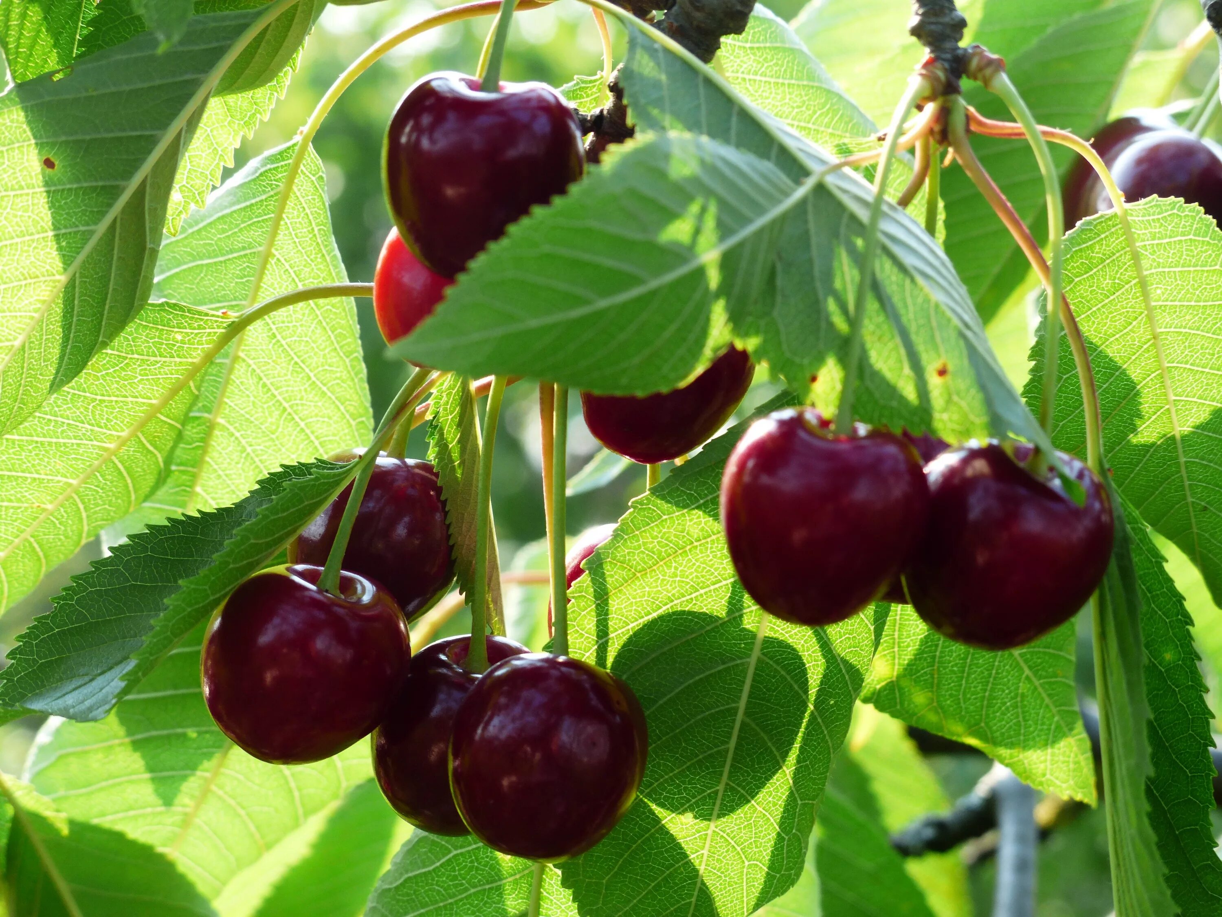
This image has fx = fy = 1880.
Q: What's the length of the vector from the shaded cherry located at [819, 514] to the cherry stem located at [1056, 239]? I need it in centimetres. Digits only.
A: 4.8
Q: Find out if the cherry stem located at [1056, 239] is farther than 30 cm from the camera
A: No.
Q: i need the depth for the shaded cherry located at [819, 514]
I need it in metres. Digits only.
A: 0.178
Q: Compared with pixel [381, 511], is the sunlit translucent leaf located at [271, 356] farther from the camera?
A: Yes.
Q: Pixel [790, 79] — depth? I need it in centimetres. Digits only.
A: 25.7
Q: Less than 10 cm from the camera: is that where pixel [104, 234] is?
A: No.
